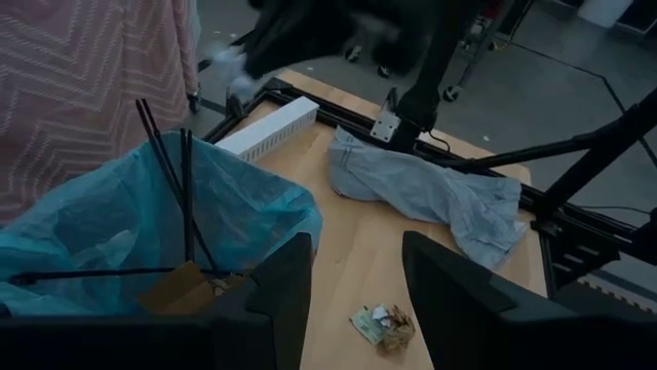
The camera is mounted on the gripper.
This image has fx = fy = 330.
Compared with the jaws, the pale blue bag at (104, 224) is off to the left.
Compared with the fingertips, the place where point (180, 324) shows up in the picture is lower.
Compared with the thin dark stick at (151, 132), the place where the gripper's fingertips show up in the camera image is lower.
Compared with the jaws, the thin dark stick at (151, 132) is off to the left.
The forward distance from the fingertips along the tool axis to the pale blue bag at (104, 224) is 6.8 in.
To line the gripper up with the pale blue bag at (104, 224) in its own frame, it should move 8.5 in to the left and 3.1 in down.
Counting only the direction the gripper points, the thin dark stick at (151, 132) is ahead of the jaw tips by 9.4 in.
